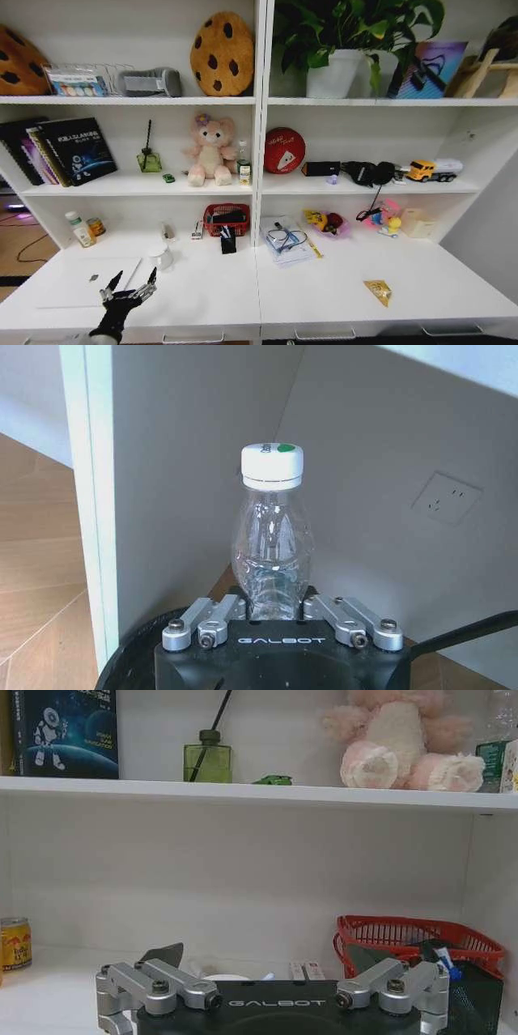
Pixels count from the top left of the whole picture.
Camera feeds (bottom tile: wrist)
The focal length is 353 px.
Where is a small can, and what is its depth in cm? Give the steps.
Position in the image: (17, 943)
Opposite edges: (15, 917), (17, 968)
Apparent size = √((17 - 15)² + (968 - 917)²) = 51 px
Physical size ≈ 9.5 cm
Distance from the camera = focal length · physical size / apparent size = 353 · 9.5 / 51 = 65.8 cm
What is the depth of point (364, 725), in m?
0.580
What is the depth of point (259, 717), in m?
0.686
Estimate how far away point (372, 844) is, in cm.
69.8
